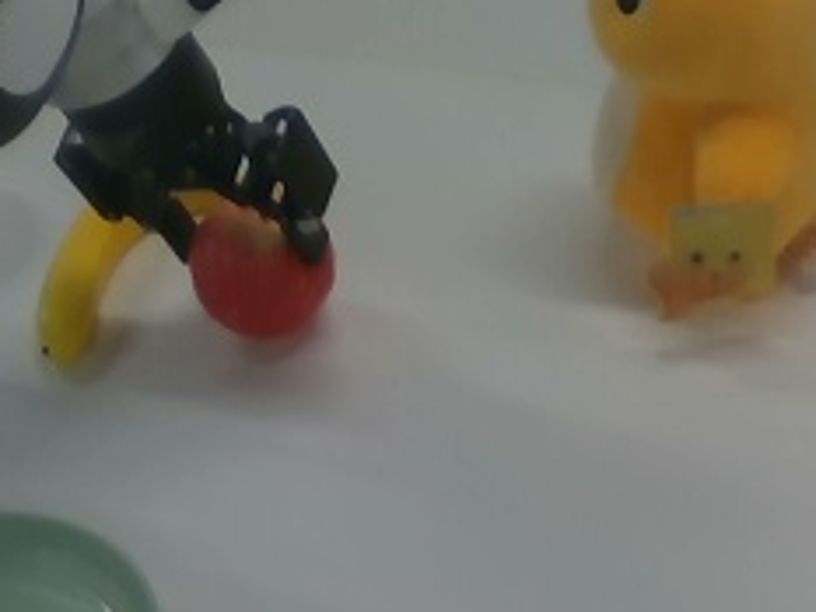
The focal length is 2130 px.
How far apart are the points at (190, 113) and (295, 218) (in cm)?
9.1
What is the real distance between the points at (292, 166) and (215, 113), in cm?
4.6
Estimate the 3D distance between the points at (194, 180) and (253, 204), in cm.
3.3
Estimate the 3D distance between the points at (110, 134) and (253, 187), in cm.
9.0
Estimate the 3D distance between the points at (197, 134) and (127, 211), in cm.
11.5
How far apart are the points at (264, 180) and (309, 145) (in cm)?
3.5
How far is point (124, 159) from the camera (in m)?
1.037
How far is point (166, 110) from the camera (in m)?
1.018
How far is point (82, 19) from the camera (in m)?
0.965
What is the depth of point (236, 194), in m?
1.070
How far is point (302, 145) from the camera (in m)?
1.056
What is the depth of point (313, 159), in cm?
106.1
